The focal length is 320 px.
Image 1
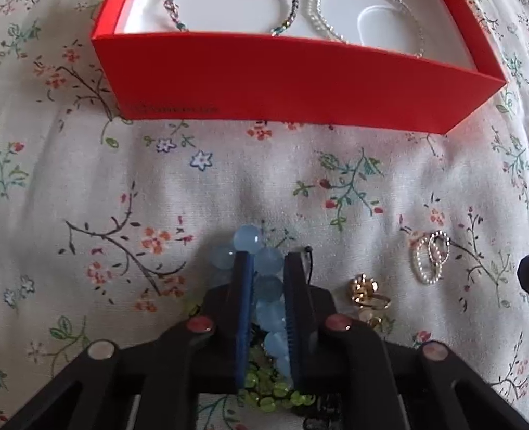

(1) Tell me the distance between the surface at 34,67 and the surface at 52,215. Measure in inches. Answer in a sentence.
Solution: The surface at 52,215 lies at a distance from the surface at 34,67 of about 3.5 in.
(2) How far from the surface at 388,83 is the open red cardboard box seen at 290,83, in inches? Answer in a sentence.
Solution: The open red cardboard box seen at 290,83 and the surface at 388,83 are 1.6 in apart.
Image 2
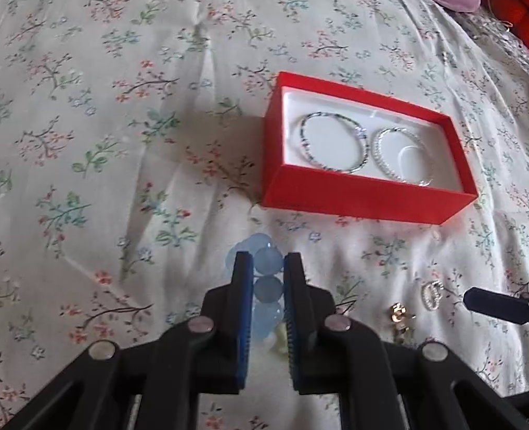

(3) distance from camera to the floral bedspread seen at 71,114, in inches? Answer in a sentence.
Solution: The depth of the floral bedspread seen at 71,114 is 9.1 in.
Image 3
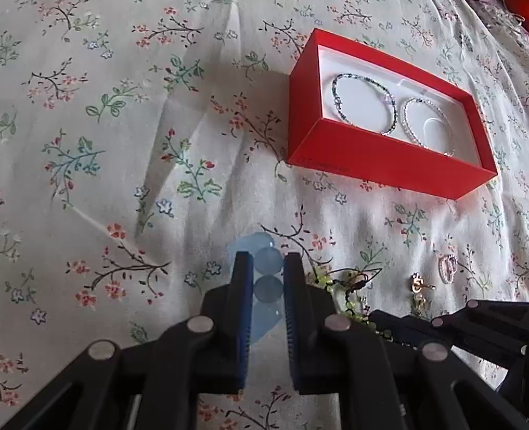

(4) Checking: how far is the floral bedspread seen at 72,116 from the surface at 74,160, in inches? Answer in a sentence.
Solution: The direct distance between the floral bedspread seen at 72,116 and the surface at 74,160 works out to 1.4 in.
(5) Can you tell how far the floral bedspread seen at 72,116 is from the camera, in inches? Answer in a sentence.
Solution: The floral bedspread seen at 72,116 is at a depth of 7.3 in.
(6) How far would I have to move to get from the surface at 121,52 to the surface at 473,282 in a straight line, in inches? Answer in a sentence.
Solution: The surface at 121,52 and the surface at 473,282 sit about 14.0 in from each other.
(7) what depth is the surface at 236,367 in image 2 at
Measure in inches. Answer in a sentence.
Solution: By my estimate, the surface at 236,367 in image 2 is 2.8 in from the camera.
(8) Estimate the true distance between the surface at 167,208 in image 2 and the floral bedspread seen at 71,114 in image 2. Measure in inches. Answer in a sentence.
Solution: The distance from the surface at 167,208 in image 2 to the floral bedspread seen at 71,114 in image 2 is 5.1 in.
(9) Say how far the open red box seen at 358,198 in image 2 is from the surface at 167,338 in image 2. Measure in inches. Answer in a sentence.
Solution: The open red box seen at 358,198 in image 2 and the surface at 167,338 in image 2 sit about 7.3 in from each other.
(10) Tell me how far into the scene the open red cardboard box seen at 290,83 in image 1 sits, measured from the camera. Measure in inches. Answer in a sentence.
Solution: The camera sees the open red cardboard box seen at 290,83 in image 1 at a depth of 4.7 in.
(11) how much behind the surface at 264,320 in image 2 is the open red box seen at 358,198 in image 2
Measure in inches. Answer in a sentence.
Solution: From the camera, the open red box seen at 358,198 in image 2 is more distant than the surface at 264,320 in image 2 by 3.5 in.
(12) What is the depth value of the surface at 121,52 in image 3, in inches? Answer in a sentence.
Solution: Relative to the camera, the surface at 121,52 in image 3 sits at a depth of 8.4 in.
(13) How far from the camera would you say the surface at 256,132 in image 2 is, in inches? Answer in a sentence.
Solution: Measured from the camera, the surface at 256,132 in image 2 is 10.7 in away.
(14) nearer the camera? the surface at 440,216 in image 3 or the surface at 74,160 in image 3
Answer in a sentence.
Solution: Of the surface at 440,216 in image 3 and the surface at 74,160 in image 3, the shallower in depth is the surface at 74,160 in image 3.
